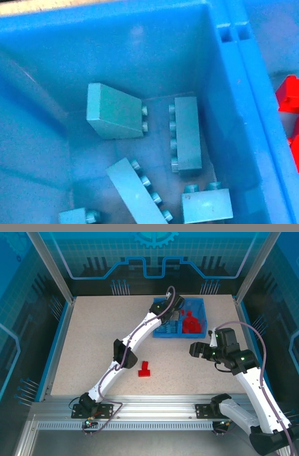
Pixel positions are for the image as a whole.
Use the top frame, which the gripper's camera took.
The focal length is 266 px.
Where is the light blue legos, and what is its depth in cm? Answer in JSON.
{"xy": [137, 197], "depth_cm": 20.1}
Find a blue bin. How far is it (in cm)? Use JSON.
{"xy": [107, 36], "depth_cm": 17.0}
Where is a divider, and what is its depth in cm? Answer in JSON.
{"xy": [252, 139], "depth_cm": 13.7}
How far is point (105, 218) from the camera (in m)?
0.225
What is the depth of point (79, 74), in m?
0.199
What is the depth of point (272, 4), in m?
0.173
